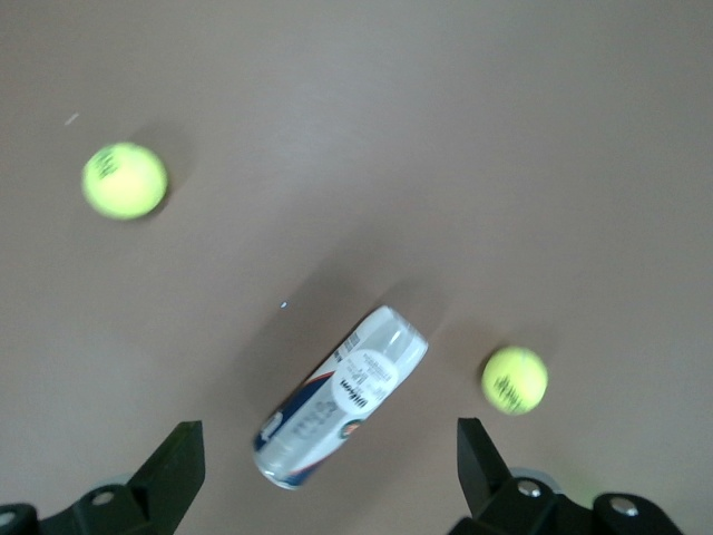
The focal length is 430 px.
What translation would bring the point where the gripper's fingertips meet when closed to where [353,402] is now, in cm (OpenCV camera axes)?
(0.5, 7.6, 27.3)

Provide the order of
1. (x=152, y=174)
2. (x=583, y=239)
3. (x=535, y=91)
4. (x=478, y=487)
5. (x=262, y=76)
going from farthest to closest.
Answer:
(x=583, y=239)
(x=535, y=91)
(x=262, y=76)
(x=152, y=174)
(x=478, y=487)

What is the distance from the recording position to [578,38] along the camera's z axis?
1.506 feet

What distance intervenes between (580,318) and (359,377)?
0.947 ft

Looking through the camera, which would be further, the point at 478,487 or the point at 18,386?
the point at 18,386

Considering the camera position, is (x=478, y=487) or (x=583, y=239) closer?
(x=478, y=487)

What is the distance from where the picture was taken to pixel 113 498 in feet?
0.335

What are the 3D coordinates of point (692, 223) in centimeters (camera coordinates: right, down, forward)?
(40.1, -5.5, 51.4)

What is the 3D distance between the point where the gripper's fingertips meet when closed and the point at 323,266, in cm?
32.3

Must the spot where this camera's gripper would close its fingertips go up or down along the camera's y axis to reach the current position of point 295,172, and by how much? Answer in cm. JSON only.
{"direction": "up", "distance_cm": 16.3}

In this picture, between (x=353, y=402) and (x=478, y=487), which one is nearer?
(x=478, y=487)

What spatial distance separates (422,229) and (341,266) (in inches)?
3.94

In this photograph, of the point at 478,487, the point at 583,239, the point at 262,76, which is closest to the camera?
the point at 478,487

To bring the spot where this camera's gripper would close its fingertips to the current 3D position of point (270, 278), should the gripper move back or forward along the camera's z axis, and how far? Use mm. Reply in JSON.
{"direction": "forward", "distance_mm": 312}

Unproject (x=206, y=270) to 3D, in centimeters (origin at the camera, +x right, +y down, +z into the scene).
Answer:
(-16.6, 0.1, 46.8)

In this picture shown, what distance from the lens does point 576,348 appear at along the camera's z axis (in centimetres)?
53.0

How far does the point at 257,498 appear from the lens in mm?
527

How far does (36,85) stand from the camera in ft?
1.368

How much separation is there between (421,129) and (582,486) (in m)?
0.509

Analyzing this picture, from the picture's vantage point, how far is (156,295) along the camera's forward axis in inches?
18.40

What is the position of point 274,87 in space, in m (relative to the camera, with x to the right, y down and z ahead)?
(-0.086, -0.186, 0.439)

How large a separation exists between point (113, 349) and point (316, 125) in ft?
1.087

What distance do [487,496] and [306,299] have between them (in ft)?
1.256

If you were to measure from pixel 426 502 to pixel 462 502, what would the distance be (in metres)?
0.049

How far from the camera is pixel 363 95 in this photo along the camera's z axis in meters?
0.449

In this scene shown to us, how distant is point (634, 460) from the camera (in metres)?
0.572

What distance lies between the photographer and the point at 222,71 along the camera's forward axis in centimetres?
43.1
